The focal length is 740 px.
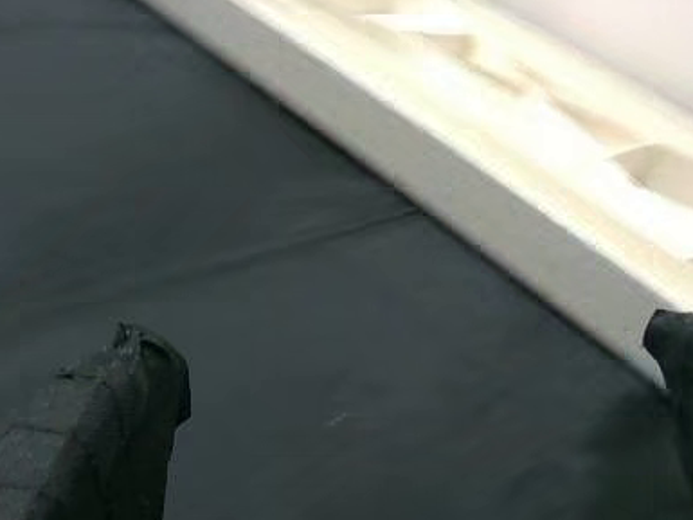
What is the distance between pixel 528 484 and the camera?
0.236 metres

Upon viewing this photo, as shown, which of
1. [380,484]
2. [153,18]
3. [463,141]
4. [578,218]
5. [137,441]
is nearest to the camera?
[137,441]

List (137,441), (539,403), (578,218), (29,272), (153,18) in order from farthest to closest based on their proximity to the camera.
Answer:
(153,18) → (578,218) → (539,403) → (29,272) → (137,441)

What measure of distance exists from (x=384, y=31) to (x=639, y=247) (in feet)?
0.805

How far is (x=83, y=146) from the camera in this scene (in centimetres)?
31.5

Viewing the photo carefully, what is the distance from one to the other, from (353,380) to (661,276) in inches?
6.36

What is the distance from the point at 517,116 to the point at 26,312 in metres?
0.345

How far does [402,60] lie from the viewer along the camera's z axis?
496 mm

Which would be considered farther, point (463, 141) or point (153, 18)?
point (153, 18)

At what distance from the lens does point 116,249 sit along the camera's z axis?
10.47 inches

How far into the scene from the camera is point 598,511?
23.7 centimetres

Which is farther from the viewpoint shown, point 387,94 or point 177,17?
point 177,17

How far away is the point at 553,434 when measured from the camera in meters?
0.263

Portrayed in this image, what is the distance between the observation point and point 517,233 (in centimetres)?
34.5

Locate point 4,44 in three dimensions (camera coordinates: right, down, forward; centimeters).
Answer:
(-16.8, -10.7, 36.8)

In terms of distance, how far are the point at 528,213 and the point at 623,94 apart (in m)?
0.379

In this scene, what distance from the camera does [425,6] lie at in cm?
67.5

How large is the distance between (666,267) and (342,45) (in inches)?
9.52

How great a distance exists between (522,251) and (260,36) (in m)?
0.203

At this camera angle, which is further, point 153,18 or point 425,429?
point 153,18

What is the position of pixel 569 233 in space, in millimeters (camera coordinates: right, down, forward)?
(102, -12, 329)

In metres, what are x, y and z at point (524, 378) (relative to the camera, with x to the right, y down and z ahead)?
(0.071, 0.047, 0.287)

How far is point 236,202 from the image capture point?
32.2 cm
